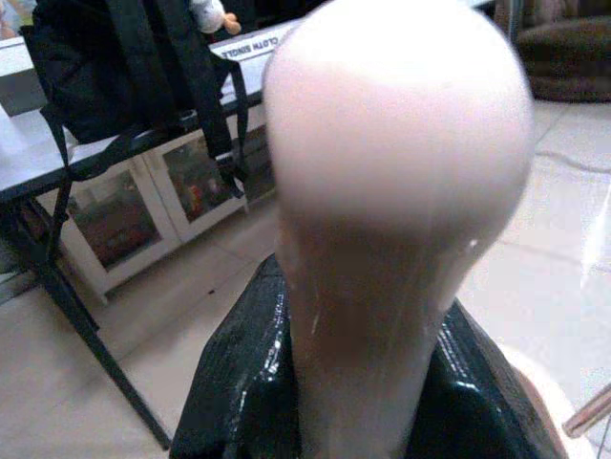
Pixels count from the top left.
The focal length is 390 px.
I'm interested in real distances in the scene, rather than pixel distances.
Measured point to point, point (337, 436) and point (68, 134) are 700 mm apart.
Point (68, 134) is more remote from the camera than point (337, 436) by 553 mm.
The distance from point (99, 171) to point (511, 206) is 644 mm.
